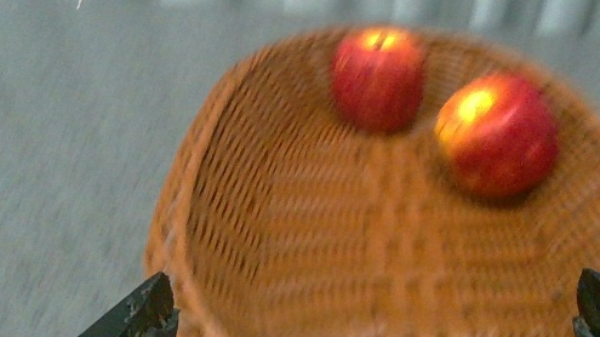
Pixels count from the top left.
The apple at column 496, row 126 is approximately 6.3 centimeters in width.
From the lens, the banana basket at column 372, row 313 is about 23.0 centimeters away.
